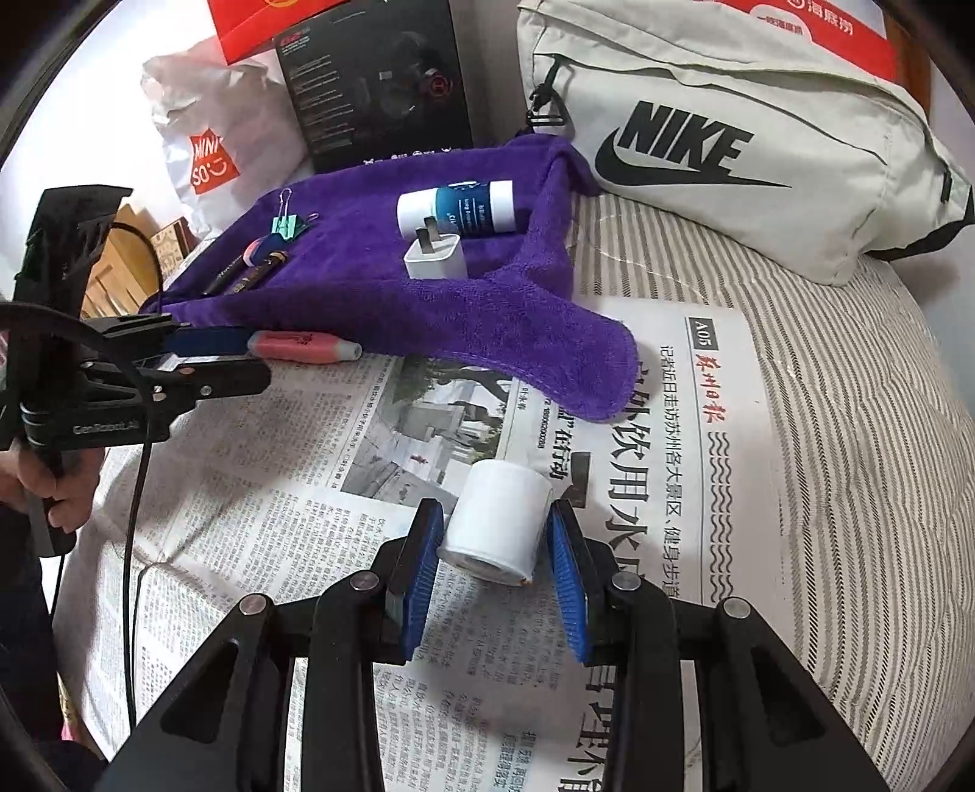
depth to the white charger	6.8 in
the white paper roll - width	1.0 in
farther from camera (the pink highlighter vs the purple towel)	The pink highlighter
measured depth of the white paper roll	4.0 in
